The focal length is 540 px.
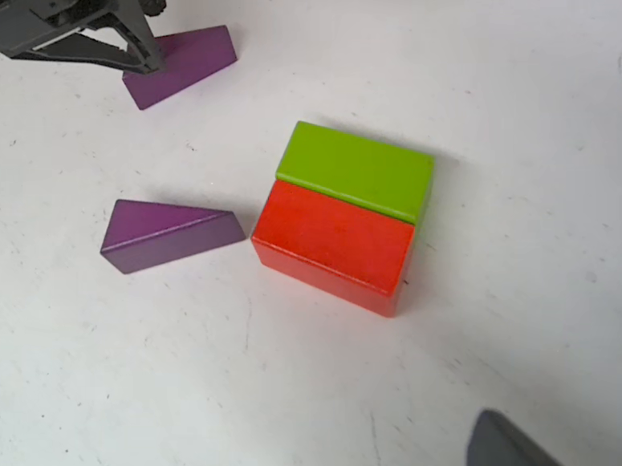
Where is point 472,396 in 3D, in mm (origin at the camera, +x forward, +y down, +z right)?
(234, 54, 56)

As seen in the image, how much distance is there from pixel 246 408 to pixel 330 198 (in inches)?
3.46

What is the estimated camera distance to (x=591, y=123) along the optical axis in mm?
274

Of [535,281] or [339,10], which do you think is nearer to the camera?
[535,281]

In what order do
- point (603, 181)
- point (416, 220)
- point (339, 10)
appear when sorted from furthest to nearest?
point (339, 10) → point (603, 181) → point (416, 220)

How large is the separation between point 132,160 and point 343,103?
0.386ft

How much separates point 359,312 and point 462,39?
0.147 m

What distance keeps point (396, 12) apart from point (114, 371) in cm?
23.1

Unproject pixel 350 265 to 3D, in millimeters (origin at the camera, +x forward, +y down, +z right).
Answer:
(226, 11, 13)

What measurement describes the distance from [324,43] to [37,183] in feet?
0.596

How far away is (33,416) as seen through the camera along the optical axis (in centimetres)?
24.0

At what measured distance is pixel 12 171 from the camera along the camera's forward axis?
0.954 feet

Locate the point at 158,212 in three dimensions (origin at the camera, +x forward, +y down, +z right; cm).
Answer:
(24.2, -0.8, -7.0)

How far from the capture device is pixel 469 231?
25.8 centimetres

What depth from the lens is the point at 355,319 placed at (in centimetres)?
24.8

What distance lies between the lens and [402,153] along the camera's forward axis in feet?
0.795

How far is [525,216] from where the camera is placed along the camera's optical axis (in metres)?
0.259

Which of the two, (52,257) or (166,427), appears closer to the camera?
(166,427)

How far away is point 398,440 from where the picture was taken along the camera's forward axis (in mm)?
230

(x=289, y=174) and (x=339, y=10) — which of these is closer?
(x=289, y=174)

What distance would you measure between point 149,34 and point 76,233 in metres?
0.106

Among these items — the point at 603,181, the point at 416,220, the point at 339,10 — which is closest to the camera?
the point at 416,220

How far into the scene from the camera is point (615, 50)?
28.7 cm
